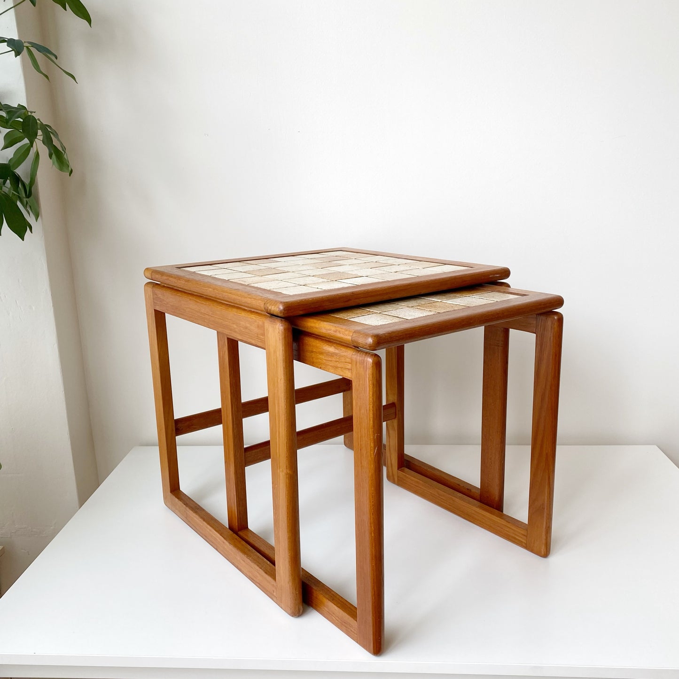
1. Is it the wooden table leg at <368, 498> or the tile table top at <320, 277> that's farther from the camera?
tile table top
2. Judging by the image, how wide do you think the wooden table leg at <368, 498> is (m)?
0.04
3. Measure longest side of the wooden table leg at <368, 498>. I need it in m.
0.40
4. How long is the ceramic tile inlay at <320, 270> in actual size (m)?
0.46
